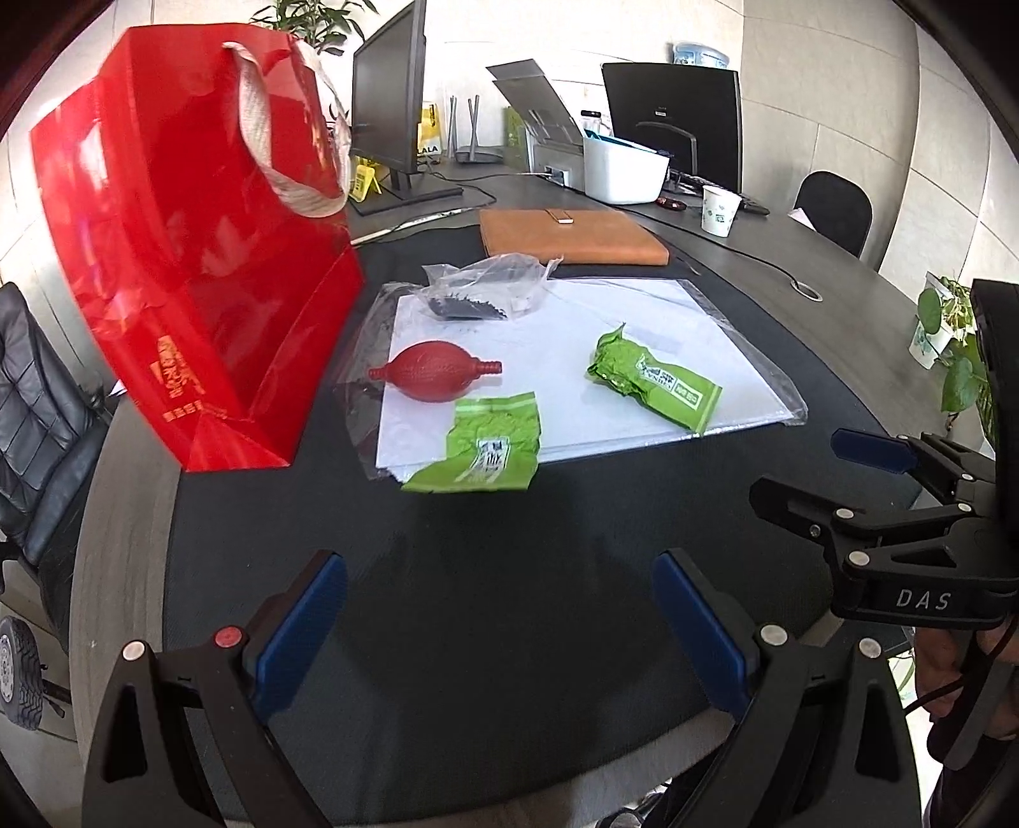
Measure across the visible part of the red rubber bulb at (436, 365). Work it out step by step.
True size ≈ 4.2 cm
Endpoints: (423, 402), (446, 341)
Size in pixels = √((446 - 423)² + (402 - 341)²) = 65 px
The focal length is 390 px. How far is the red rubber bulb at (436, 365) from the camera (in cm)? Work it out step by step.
Depth = focal length · true size / size in pixels = 390 · 4.2 / 65 = 25.2 cm
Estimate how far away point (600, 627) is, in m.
0.17
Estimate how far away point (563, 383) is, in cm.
27.1
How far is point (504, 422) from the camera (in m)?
0.22
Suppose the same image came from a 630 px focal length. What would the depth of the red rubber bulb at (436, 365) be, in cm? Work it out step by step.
Depth = focal length · true size / size in pixels = 630 · 4.2 / 65 = 40.7 cm
